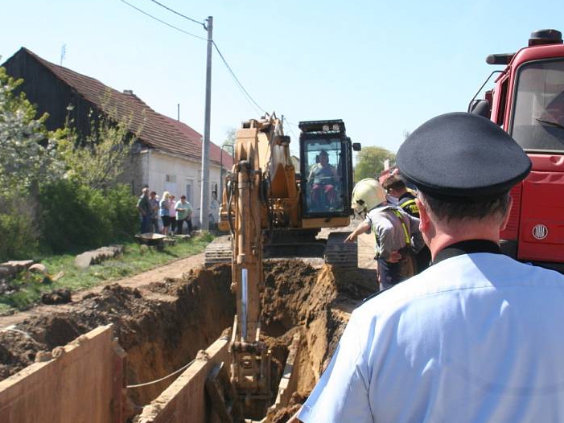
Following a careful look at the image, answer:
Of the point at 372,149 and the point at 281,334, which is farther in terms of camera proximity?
the point at 372,149

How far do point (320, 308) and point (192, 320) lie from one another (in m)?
2.37

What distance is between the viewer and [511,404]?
1.57 m

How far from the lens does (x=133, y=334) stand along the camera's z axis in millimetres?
9483

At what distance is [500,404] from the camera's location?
5.16ft

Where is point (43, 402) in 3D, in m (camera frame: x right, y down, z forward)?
(-1.41, 1.13, 4.06)

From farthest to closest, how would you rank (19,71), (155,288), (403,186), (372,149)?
1. (372,149)
2. (19,71)
3. (155,288)
4. (403,186)

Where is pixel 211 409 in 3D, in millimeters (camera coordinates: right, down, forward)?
(-592, 1658, 5725)

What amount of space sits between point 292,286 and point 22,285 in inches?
188

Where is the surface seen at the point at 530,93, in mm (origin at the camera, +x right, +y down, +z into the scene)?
(2153, -1021, 5949)

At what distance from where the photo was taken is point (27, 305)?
1020 cm

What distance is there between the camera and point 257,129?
899 centimetres

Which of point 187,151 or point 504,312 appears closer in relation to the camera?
point 504,312

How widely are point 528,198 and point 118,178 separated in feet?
73.5

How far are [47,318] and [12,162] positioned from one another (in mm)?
9871

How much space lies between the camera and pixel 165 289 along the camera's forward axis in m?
12.0

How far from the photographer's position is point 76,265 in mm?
14628

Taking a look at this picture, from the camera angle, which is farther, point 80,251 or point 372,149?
point 372,149

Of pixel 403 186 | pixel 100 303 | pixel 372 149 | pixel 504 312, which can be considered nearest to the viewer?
pixel 504 312

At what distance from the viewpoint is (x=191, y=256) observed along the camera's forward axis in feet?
61.4

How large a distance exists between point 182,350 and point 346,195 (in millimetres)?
3952

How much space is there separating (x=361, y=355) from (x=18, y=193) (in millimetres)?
15912

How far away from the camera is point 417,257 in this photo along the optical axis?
772 centimetres
